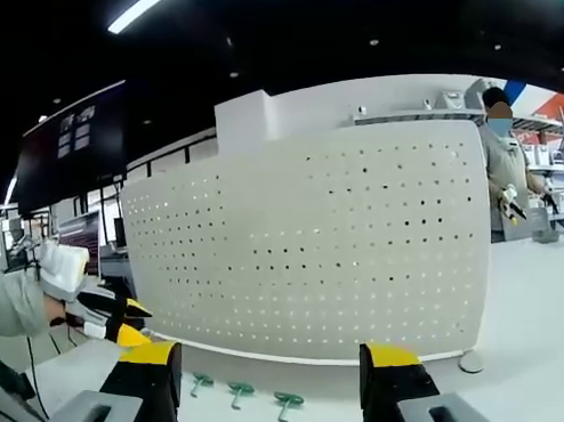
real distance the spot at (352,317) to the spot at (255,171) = 268 mm
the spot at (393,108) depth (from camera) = 2443 mm
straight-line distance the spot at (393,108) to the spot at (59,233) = 3107 mm
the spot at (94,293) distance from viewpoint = 263 mm
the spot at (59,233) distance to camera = 677 mm
